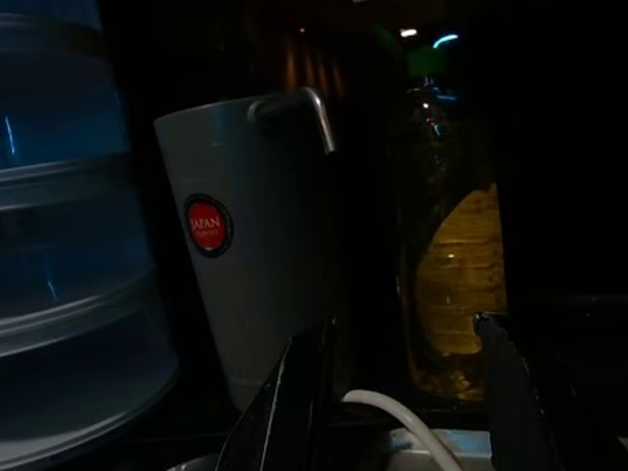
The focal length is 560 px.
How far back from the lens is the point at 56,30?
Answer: 42.9 centimetres
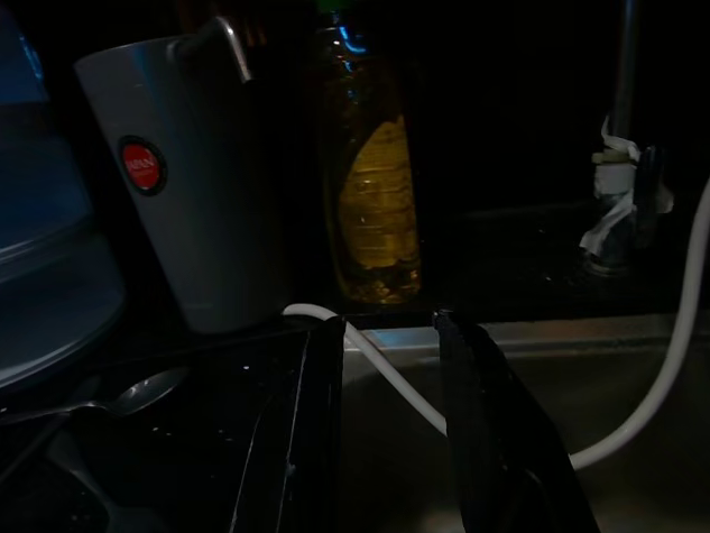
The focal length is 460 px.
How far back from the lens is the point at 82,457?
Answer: 28.3 centimetres
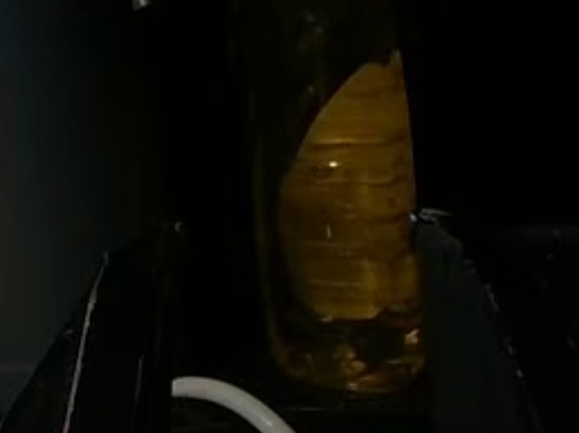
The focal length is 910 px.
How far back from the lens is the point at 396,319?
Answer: 44.3 centimetres
